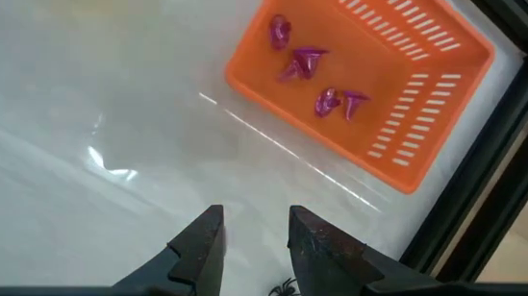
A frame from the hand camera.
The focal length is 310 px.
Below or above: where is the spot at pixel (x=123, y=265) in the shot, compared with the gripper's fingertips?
Below.
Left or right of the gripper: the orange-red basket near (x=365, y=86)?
Right.
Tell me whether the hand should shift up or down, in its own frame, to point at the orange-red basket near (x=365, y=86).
Up.
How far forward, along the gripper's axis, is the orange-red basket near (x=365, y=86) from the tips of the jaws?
0.161 m.
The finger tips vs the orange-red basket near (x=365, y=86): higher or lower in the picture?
Lower.
